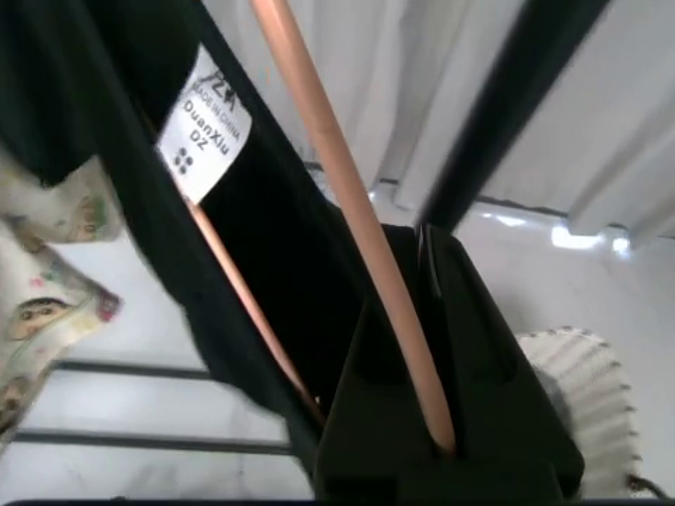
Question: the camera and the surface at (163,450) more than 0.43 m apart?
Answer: yep

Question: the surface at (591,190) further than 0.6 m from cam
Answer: yep

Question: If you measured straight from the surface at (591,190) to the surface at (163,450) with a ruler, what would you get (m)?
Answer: 1.179

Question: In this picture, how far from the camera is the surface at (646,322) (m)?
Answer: 1.170

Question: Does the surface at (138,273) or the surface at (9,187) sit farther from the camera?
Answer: surface at (138,273)

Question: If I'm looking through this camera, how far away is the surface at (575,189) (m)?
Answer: 1.162

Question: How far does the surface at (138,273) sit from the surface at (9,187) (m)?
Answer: 0.803

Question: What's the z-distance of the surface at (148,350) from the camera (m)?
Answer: 1.048

